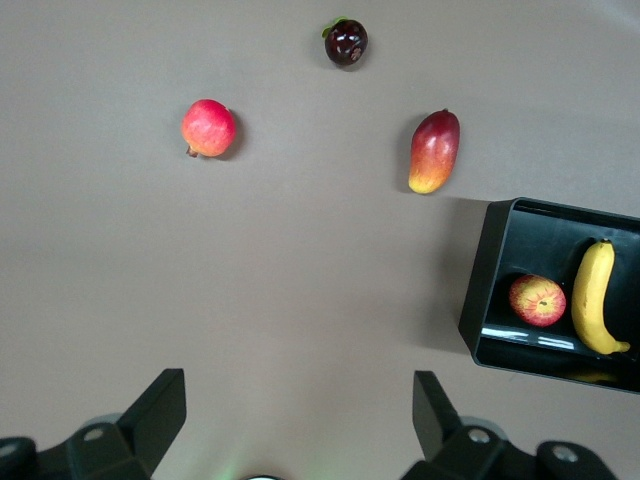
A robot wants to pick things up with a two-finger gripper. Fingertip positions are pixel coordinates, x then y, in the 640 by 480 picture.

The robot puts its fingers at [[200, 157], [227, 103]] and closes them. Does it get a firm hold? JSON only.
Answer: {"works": true}

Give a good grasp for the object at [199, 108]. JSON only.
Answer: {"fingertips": [[199, 157], [223, 99]]}

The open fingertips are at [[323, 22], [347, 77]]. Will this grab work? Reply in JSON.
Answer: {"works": true}

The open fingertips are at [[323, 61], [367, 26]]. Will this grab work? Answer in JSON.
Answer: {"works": true}

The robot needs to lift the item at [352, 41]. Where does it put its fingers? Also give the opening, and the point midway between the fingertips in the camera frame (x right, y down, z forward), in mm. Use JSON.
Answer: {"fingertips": [[315, 43], [373, 47]], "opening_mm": 85, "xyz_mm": [31, -289, 560]}

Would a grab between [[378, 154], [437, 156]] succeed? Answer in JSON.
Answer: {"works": false, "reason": "finger_hits_object"}

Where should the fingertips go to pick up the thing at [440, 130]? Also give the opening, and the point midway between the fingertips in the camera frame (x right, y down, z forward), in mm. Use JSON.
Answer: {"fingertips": [[404, 150], [461, 154]], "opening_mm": 84, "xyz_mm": [163, -137, 574]}

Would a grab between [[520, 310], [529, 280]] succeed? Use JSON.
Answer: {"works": false, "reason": "too_narrow"}

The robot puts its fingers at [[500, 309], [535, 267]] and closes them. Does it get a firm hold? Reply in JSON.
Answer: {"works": false, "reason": "slips"}

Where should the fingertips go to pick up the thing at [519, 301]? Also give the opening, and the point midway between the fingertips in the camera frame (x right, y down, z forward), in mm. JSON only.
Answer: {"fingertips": [[516, 323], [549, 273]], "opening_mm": 90, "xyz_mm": [321, 83, 589]}

